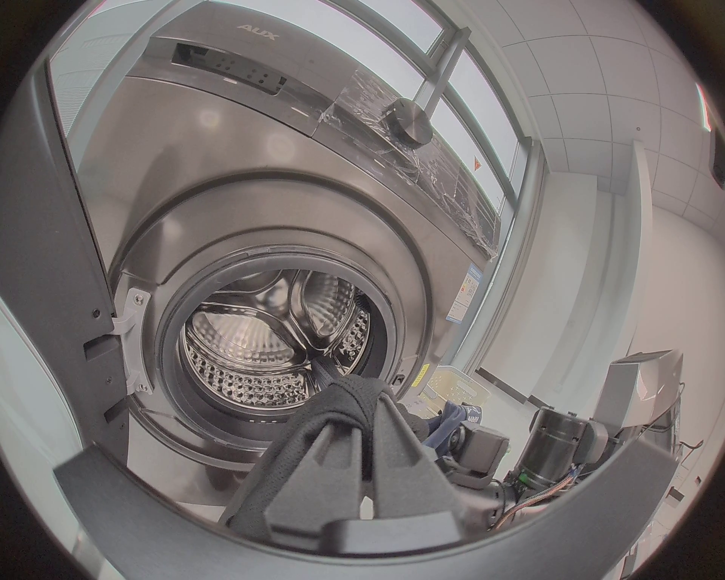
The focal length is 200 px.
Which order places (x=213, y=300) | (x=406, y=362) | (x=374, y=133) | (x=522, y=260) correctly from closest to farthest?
(x=374, y=133), (x=406, y=362), (x=213, y=300), (x=522, y=260)

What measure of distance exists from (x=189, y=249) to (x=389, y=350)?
0.279 metres

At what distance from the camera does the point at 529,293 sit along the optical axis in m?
1.743

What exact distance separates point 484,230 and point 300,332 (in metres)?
0.504

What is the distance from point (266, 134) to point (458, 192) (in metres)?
0.246

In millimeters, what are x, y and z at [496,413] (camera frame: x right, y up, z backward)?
(1101, -1024, -1249)

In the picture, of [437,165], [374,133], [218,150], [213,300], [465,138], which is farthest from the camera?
[465,138]

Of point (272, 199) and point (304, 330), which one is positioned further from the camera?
point (304, 330)

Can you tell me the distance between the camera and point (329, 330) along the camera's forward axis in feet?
1.911

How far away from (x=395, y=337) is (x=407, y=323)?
0.031m

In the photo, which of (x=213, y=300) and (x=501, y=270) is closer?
(x=213, y=300)

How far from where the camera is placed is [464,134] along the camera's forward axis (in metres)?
1.113

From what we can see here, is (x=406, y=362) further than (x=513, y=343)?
No

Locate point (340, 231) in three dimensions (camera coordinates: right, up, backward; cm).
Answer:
(-2.3, 6.1, -20.3)

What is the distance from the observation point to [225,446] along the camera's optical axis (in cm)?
20.2

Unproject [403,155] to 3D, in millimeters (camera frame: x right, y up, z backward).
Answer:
(44, 145, -185)

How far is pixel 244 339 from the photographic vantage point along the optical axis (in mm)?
463

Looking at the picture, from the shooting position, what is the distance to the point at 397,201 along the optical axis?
208 mm

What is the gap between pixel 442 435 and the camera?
47.9 cm

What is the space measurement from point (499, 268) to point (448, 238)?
6.762 ft

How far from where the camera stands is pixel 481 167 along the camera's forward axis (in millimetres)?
1342

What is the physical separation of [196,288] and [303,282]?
341 millimetres

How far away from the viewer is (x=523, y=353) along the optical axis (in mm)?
1686
